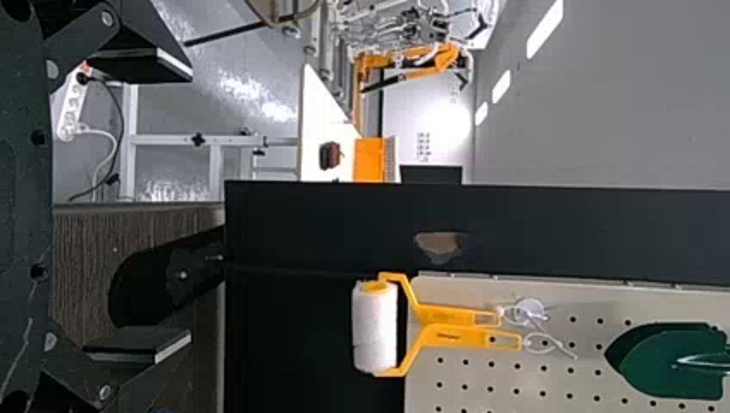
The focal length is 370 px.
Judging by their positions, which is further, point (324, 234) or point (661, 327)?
point (324, 234)

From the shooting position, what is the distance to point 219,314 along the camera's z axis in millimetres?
533

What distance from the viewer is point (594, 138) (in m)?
2.754

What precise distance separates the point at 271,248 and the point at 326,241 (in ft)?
0.265

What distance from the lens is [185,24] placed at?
1.819 meters

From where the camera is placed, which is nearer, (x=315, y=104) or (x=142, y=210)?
(x=142, y=210)

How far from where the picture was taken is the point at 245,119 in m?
2.474

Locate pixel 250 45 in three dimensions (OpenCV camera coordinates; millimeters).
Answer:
(-786, -1095, 2538)

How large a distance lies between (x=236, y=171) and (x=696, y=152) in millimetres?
2515

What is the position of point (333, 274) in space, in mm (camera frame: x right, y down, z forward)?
(-41, 88, 471)

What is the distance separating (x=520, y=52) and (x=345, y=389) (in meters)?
4.845

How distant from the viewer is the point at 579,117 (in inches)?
117.40

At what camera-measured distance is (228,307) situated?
537 millimetres

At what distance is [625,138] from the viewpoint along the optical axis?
243.5 cm

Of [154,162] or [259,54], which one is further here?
[259,54]

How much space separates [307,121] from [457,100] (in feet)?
15.308

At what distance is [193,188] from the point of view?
189.8cm

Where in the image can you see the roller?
(374, 327)
